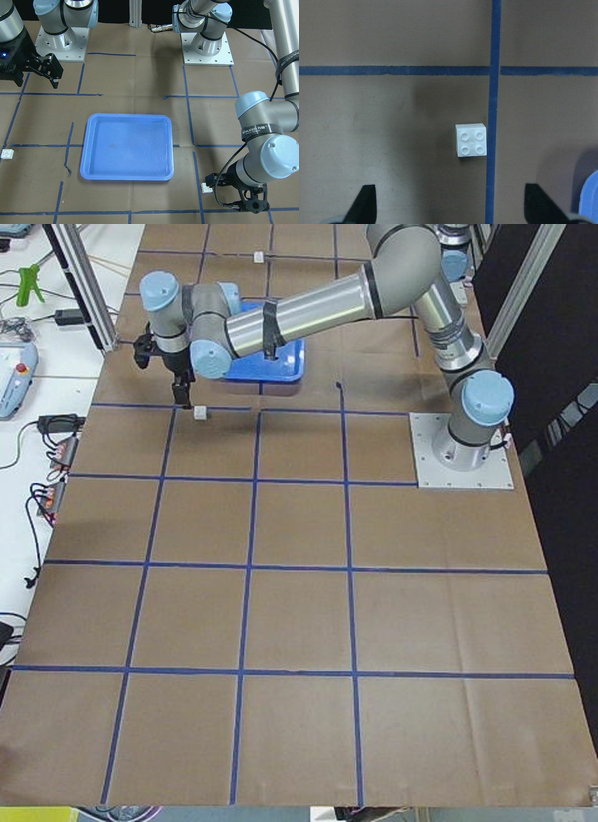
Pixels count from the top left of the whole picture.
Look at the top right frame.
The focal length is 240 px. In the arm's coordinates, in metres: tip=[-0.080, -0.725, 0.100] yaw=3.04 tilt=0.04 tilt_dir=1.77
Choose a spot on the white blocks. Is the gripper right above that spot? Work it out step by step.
White blocks: at (471, 140)
Spot straight below the gripper: (443, 139)
Offset right in the image ≈ 0.028 m
Offset up in the image ≈ 0.004 m
Image right, in the arm's axes = (cos(yaw), sin(yaw)) = (cos(3.04), sin(3.04)) = (-0.995, 0.101)
Image up, in the arm's axes = (-sin(yaw), cos(yaw)) = (-0.101, -0.995)
Move = offset right * image right + offset up * image up = 0.028 * (-0.995, 0.101) + 0.004 * (-0.101, -0.995) = (-0.028, -0.001) m
New position = tip + move = (-0.080, -0.725) + (-0.028, -0.001) = (-0.108, -0.726) m
Distance to move = sqrt((-0.028)^2 + (-0.001)^2) = 0.028 m
Lined up (within 0.02 m)? 0.028 >= 0.02, so no
